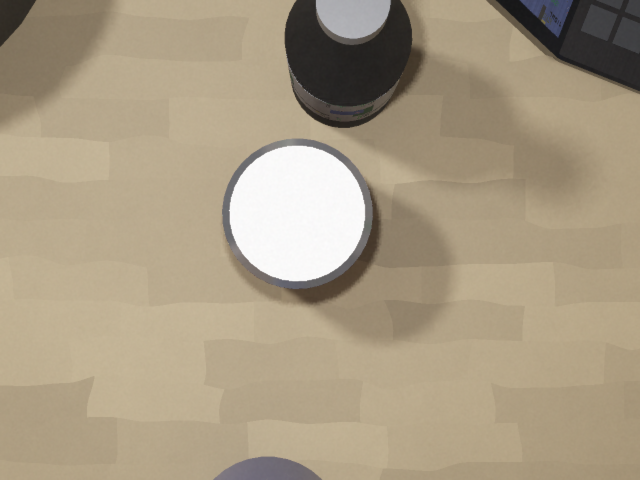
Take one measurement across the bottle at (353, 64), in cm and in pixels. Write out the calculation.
Actual size ≈ 5.4 cm
Edge pixels: (288, 64), (405, 64)
Size in pixels = 405 - 288 = 117 px
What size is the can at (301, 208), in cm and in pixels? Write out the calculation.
Actual size ≈ 7.3 cm
Edge pixels: (244, 266), (350, 160)
Size in pixels = √((350 - 244)² + (266 - 160)²) = 150 px
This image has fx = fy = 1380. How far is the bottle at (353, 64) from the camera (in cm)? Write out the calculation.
Distance from the camera = focal length × actual size / size in pixels = 1380 × 5.4 / 117 = 63.7 cm
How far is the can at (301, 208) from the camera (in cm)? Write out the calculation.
Distance from the camera = focal length × actual size / size in pixels = 1380 × 7.3 / 150 = 67.2 cm
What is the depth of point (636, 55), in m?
0.774
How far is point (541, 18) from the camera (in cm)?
74.1
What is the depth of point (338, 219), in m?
0.675
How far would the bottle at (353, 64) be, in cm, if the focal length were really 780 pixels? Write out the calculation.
Distance from the camera = focal length × actual size / size in pixels = 780 × 5.4 / 117 = 36.0 cm
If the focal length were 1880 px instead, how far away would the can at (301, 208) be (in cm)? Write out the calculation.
Distance from the camera = focal length × actual size / size in pixels = 1880 × 7.3 / 150 = 91.5 cm
